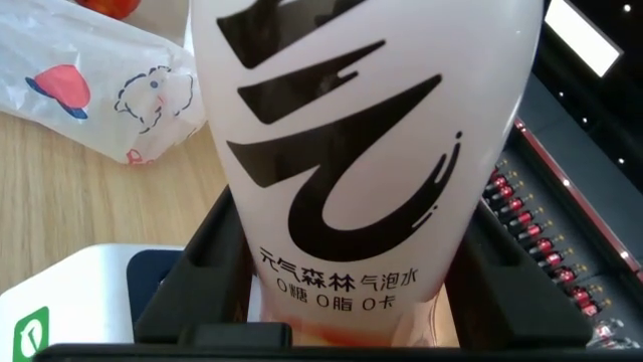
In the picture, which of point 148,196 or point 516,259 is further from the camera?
point 148,196

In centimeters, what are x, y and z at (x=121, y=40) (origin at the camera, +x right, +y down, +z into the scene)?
(-12.9, -9.1, 21.3)

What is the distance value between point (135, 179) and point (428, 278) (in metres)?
0.227

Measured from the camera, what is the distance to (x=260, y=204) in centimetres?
7.0

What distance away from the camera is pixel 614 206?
5.503 feet

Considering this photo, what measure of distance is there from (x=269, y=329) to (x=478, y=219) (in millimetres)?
64

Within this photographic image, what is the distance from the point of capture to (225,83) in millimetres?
58

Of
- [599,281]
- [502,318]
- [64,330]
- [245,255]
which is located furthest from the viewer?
[599,281]

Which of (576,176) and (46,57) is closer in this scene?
(46,57)

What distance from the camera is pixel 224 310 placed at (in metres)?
0.070

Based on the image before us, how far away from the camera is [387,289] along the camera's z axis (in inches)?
3.02

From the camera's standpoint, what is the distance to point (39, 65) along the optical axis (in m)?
0.177

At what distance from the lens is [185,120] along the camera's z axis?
265 millimetres

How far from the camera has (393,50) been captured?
0.161ft

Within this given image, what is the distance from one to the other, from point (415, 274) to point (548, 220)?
2083mm

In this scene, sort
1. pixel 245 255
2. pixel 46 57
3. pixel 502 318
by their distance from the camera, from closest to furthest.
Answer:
pixel 502 318 < pixel 245 255 < pixel 46 57

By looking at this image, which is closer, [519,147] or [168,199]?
[168,199]

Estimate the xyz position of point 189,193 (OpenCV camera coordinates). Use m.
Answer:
(-0.112, 0.011, 0.283)

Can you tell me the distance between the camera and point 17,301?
0.127 metres

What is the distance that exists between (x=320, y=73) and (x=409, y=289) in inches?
2.19

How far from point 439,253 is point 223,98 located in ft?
0.192

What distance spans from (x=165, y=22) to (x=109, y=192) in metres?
0.198

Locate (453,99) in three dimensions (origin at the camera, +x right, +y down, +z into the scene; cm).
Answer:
(2.2, -1.3, 5.4)
